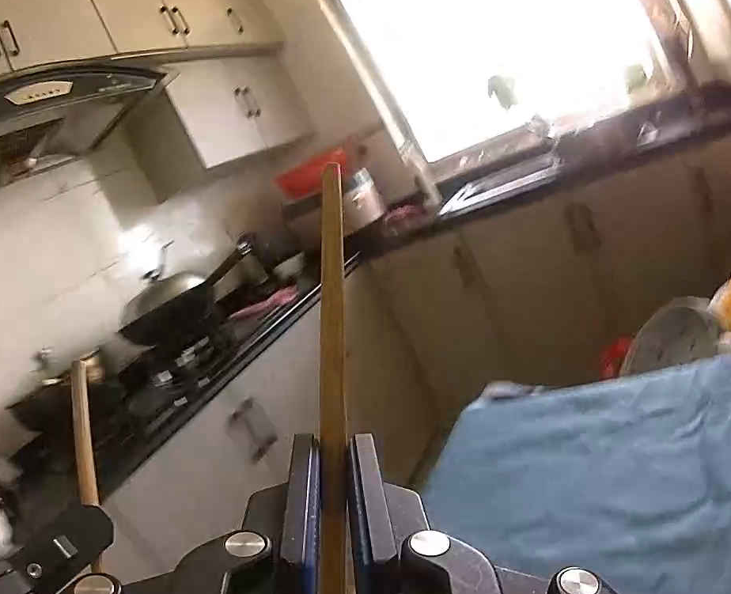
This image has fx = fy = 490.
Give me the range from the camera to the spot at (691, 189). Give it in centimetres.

I'd estimate 109.0 cm.

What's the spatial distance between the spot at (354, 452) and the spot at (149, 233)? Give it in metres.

About 1.650 m.

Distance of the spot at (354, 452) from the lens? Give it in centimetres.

Looks like 11.2 cm.

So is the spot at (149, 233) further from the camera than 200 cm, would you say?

no

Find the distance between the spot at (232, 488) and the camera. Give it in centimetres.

Approximately 95.5 cm.

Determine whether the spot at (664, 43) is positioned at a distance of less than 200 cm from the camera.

yes

